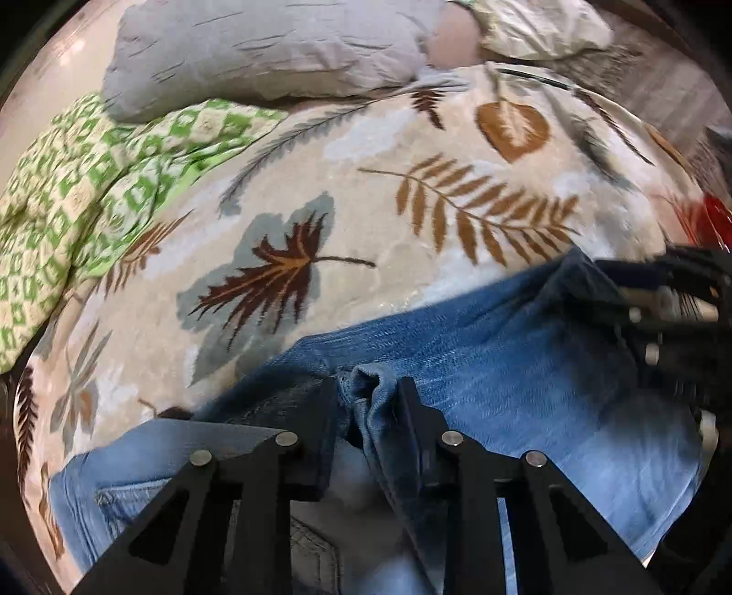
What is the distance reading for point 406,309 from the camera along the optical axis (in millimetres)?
160

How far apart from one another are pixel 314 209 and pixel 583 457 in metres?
0.243

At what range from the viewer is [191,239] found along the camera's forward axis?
0.223m

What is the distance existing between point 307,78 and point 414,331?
34.9cm

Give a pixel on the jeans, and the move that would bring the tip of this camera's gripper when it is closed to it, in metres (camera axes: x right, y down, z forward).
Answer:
[526, 366], offset (0.080, -0.009, -0.011)

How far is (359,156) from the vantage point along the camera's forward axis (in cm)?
23.4

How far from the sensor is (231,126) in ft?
0.892

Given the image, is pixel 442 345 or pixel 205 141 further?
pixel 205 141

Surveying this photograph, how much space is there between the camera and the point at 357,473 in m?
0.099

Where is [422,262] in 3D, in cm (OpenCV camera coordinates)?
(3.7, -3.3, 17.4)

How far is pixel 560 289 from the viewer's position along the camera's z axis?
0.128 metres

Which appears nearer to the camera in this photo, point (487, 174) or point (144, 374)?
point (144, 374)

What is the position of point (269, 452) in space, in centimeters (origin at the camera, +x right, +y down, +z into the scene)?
(-2.6, 3.8, 6.8)

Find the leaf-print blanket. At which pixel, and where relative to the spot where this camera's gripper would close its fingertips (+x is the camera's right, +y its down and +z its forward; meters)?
(366, 220), offset (0.002, -0.104, 0.067)

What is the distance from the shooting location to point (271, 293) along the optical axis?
180 mm

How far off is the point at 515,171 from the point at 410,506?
266 mm

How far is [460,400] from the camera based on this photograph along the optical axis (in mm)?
119

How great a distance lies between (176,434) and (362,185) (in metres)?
0.217

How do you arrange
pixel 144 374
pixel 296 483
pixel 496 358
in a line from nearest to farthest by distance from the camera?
pixel 296 483 < pixel 496 358 < pixel 144 374
